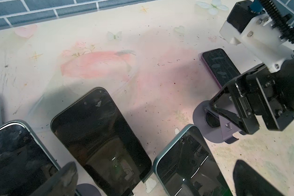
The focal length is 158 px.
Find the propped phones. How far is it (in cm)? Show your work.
Pixel: (102, 136)
Endpoints: (73, 103), (135, 186)
Size in the image = √((135 - 73)² + (186 - 103)²) = 104 px
True size ≈ 14.4 cm
Distance = focal length · true size / size in the image = 158 · 14.4 / 104 = 21.9 cm
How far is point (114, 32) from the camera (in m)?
0.450
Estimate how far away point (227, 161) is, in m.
0.301
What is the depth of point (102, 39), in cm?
43.2
